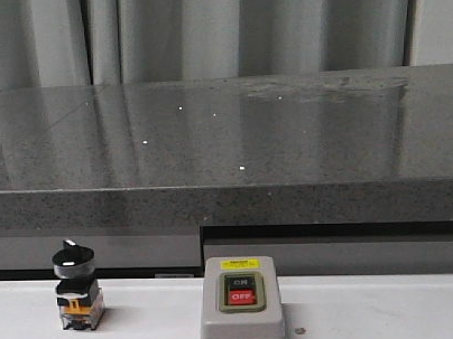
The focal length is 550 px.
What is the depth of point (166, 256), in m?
0.542
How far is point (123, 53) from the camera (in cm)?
104.8
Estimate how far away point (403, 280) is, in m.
0.504
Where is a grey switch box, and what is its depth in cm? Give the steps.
Location: (241, 310)
Opposite edges: (202, 317), (283, 317)
Size in the image = 283 - 202 = 81 px
Physical size ≈ 5.5 cm
Depth = focal length × physical size / size in the image = 550 × 5.5 / 81 = 37.3 cm
